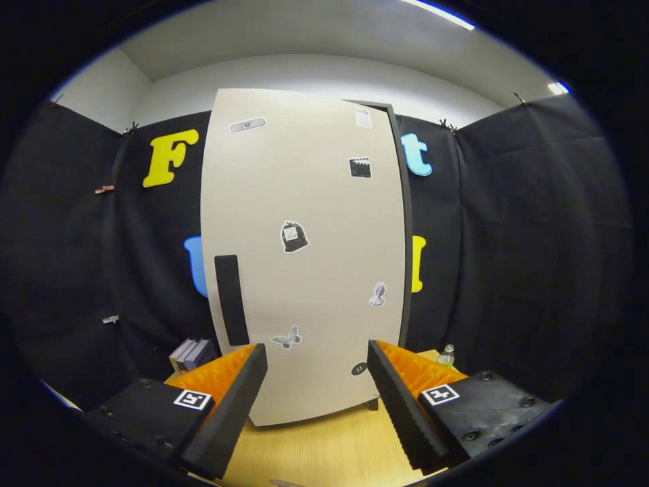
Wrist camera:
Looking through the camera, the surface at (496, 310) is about 78.3 cm away.
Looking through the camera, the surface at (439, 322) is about 102.3 cm away.
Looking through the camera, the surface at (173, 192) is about 74.8 cm away.
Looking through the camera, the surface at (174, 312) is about 73.8 cm away.
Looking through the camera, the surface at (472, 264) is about 96.5 cm away.
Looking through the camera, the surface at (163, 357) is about 71.0 cm away.
